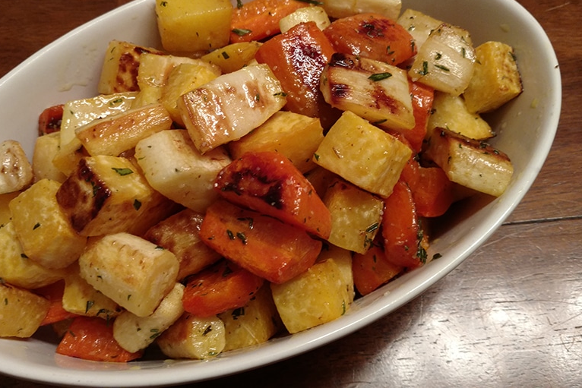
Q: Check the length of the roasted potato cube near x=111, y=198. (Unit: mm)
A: 36mm
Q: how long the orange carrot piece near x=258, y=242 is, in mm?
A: 38mm
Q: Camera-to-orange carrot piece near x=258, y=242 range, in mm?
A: 209mm
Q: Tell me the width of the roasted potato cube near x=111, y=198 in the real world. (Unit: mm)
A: 25mm
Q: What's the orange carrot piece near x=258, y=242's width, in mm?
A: 19mm
